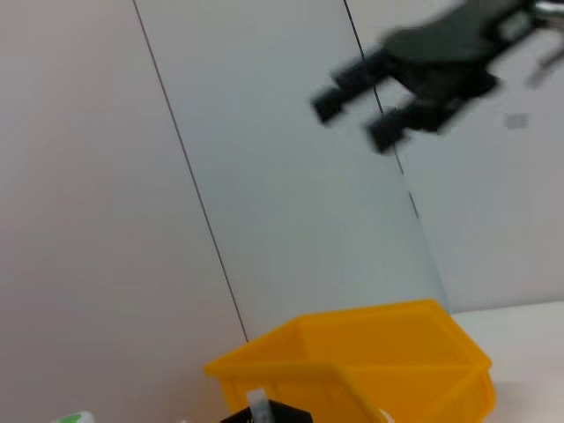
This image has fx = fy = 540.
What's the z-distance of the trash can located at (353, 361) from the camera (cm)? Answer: approx. 56.3 centimeters
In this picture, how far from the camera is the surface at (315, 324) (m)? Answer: approx. 0.593 meters
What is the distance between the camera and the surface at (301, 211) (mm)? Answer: approx. 740 millimeters
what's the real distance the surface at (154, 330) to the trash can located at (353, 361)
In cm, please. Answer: approx. 21.1 centimeters
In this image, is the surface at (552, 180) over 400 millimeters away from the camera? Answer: yep
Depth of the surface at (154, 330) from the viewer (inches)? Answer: approx. 22.3 inches
